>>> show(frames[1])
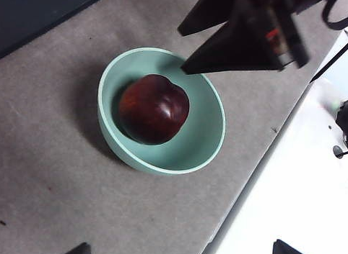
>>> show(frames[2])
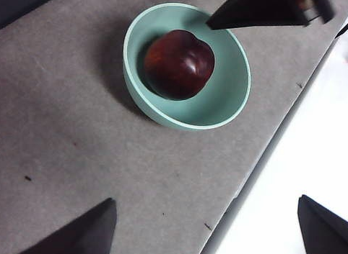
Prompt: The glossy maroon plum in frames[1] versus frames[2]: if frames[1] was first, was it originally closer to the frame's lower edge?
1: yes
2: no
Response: 1

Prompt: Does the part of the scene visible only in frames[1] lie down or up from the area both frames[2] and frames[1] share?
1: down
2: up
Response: 2

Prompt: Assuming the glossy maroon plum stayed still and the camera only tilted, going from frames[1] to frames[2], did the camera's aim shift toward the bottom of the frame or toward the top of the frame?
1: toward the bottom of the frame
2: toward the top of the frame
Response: 1

